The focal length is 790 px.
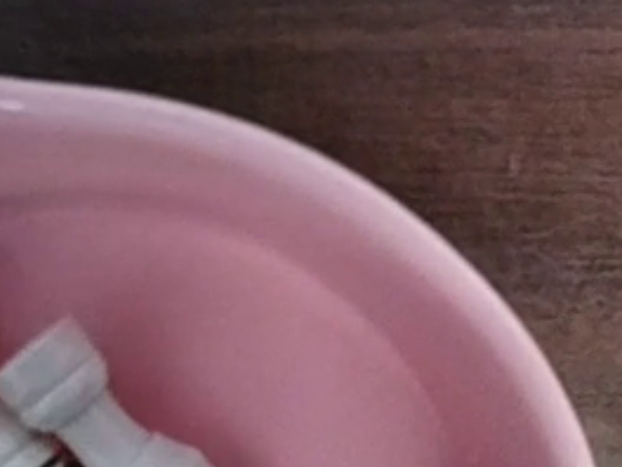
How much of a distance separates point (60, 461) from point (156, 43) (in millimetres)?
65

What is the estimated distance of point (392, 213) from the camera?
82 millimetres

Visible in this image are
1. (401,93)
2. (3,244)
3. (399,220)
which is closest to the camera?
(399,220)

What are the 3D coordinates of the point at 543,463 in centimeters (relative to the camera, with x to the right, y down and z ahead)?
(2.6, 2.5, 8.4)

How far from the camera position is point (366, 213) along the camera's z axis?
8.2cm

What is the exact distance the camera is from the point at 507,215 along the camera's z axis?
0.12m

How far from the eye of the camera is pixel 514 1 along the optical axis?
0.13m

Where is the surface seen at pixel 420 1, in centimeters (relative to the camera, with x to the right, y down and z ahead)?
(1.8, -3.7, 12.5)

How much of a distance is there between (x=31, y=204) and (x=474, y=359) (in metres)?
0.06

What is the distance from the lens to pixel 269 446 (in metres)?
0.11

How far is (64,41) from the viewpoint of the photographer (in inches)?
4.68

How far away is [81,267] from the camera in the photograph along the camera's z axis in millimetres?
105

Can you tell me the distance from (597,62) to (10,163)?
95 mm

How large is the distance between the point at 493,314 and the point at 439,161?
0.150 ft

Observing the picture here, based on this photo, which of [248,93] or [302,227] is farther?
[248,93]

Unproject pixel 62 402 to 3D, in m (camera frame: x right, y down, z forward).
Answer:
(-0.029, 0.020, 0.090)

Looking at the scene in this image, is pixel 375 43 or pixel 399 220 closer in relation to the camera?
pixel 399 220

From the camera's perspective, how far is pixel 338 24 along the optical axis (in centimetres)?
12.3

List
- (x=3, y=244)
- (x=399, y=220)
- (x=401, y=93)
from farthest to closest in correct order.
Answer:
1. (x=401, y=93)
2. (x=3, y=244)
3. (x=399, y=220)

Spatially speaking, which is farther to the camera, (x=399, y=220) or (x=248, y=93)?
(x=248, y=93)

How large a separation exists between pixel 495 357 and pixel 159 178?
0.141 ft

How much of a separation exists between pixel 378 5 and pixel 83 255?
0.06 meters

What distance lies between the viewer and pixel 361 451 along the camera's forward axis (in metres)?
0.11
